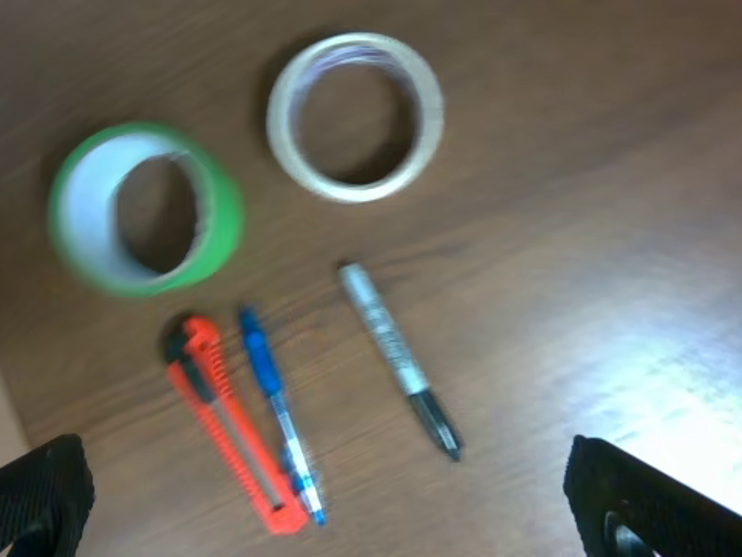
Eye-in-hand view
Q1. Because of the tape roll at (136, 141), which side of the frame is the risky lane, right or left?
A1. left

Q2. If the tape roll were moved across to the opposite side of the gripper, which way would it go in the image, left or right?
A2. right

